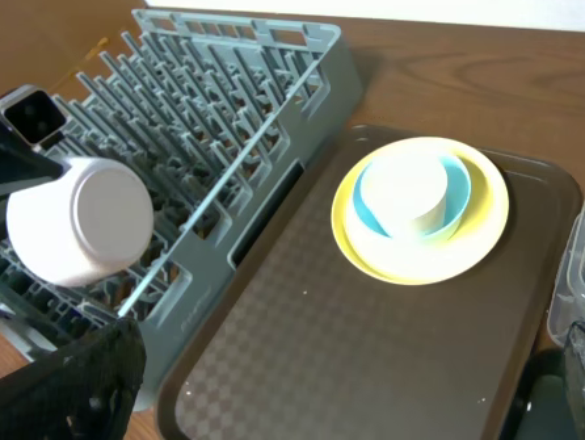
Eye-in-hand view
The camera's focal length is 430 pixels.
Of the plate at pixel (399, 263) and the small white cup at pixel (79, 217), the one in front from the camera's view is the small white cup.
The estimated width of the plate at pixel (399, 263) is 185 mm.
